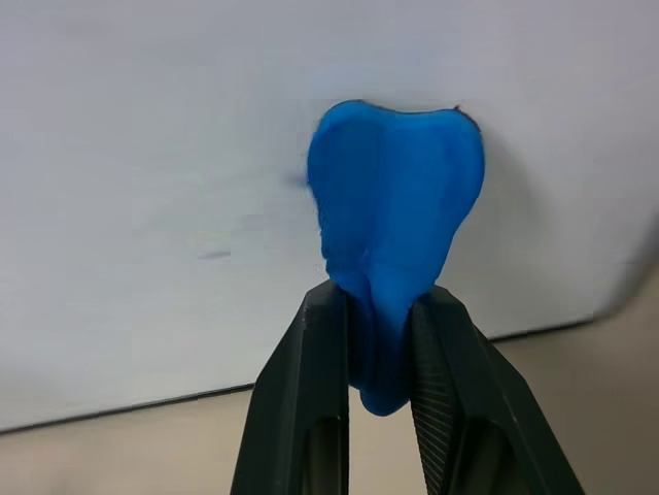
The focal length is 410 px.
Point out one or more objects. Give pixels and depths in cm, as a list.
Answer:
- eraser (395, 221): 8.3 cm

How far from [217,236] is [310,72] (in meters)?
0.049

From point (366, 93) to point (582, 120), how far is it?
0.053 metres

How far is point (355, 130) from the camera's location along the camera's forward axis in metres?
0.081

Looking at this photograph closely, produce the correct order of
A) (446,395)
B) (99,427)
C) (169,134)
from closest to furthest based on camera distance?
(446,395) → (169,134) → (99,427)

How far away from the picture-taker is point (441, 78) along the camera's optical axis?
0.083m

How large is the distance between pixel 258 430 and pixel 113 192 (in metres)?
0.065

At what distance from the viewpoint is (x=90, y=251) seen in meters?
0.105

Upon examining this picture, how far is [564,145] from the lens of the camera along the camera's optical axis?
9.7 centimetres

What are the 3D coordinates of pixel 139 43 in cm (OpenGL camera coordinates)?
(-3.3, 3.6, -7.1)

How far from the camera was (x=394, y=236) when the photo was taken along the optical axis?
8.4 cm

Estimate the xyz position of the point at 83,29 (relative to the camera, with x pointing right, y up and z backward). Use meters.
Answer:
(-0.041, 0.037, -0.068)

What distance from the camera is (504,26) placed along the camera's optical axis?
77mm

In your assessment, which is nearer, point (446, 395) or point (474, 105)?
point (446, 395)

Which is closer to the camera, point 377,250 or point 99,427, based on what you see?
point 377,250

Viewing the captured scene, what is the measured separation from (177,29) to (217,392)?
0.468 feet

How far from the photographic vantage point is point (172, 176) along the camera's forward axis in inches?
3.62

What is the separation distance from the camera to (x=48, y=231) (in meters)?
0.099
